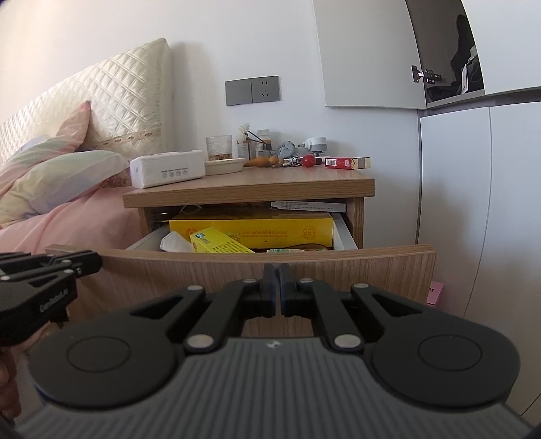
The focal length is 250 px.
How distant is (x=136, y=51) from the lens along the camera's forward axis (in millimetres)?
629

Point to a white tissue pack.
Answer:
(167,168)

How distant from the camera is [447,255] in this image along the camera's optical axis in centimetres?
59.9

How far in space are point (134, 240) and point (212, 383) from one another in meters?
0.55

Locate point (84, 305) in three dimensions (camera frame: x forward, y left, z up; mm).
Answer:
(184, 191, -97)

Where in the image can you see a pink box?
[434, 292]

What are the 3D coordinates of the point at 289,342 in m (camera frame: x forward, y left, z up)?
(0.057, -0.004, -0.033)

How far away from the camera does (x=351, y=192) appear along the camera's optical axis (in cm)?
33.6

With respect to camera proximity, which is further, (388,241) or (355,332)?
(388,241)

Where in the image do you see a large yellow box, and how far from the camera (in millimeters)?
(254, 228), 387 millimeters

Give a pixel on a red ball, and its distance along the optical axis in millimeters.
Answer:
[307, 160], 566 millimeters

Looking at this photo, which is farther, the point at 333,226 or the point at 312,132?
the point at 312,132

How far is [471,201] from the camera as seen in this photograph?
0.48 m

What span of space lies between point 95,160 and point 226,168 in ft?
1.05

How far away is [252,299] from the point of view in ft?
0.29

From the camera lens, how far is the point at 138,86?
2.092 feet

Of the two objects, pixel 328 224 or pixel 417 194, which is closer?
pixel 328 224

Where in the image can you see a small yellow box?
(216, 241)

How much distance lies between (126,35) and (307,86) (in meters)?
0.78

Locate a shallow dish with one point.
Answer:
(223,166)

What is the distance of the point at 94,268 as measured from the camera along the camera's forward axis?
160 millimetres

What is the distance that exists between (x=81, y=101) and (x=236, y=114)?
0.60m

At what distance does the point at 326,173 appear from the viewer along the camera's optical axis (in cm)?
43.6
